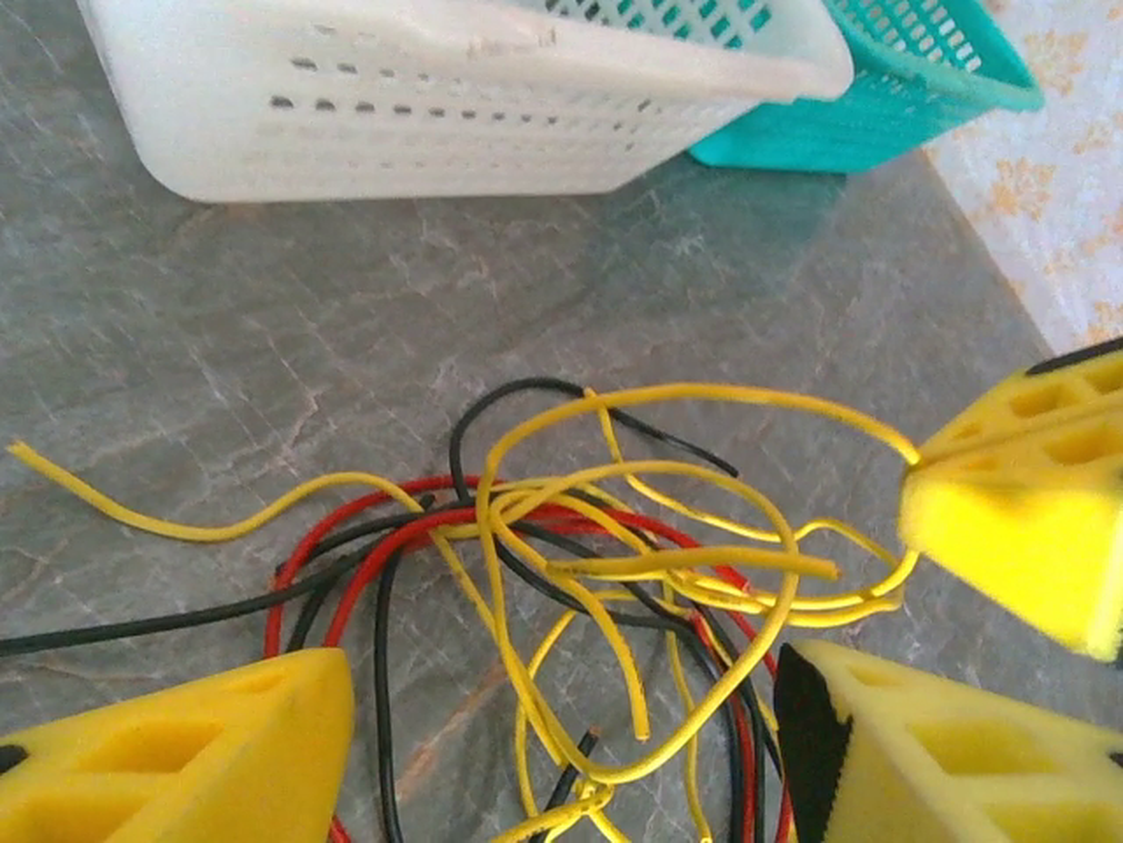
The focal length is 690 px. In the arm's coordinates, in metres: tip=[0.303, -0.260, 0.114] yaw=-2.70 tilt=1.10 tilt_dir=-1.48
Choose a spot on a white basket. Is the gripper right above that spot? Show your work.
White basket: pixel (255, 100)
Where the gripper would land: (340, 748)
Offset right in the image ≈ -0.060 m
Offset up in the image ≈ 0.131 m
Image right, in the arm's axes = (cos(yaw), sin(yaw)) = (cos(-2.70), sin(-2.70)) = (-0.904, -0.427)
Image up, in the arm's axes = (-sin(yaw), cos(yaw)) = (0.427, -0.904)
Move = offset right × image right + offset up × image up = -0.060 × (-0.904, -0.427) + 0.131 × (0.427, -0.904) = (0.110, -0.093) m
Goal = tip + move = (0.303, -0.260) + (0.110, -0.093) = (0.413, -0.353) m
Distance to move = √(0.110² + (-0.093)²) = 0.144 m
Lined up (within 0.02 m)? 0.144 ≥ 0.02, so no
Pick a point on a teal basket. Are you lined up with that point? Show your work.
Teal basket: pixel (922, 71)
Where the gripper would land: (340, 748)
Offset right in the image ≈ 0.178 m
Offset up in the image ≈ 0.267 m
Image right, in the arm's axes = (cos(yaw), sin(yaw)) = (cos(-2.70), sin(-2.70)) = (-0.904, -0.427)
Image up, in the arm's axes = (-sin(yaw), cos(yaw)) = (0.427, -0.904)
Move = offset right × image right + offset up × image up = 0.178 × (-0.904, -0.427) + 0.267 × (0.427, -0.904) = (-0.047, -0.317) m
Goal = tip + move = (0.303, -0.260) + (-0.047, -0.317) = (0.256, -0.577) m
Distance to move = √((-0.047)² + (-0.317)²) = 0.320 m
Lined up (within 0.02 m)? 0.320 ≥ 0.02, so no
